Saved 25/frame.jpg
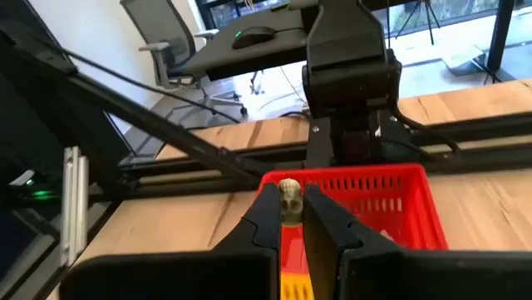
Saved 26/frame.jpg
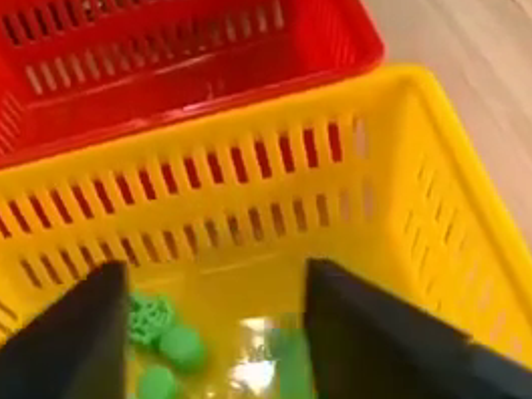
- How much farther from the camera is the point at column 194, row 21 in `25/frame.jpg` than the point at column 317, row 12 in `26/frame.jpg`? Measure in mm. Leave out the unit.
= 2787
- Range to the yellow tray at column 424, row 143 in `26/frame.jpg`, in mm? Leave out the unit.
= 176
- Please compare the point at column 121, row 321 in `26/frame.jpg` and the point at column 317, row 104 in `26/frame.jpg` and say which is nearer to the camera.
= point at column 121, row 321 in `26/frame.jpg`
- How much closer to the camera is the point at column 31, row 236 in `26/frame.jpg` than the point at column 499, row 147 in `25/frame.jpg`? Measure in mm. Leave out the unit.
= 85
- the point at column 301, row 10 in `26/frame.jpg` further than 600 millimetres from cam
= no
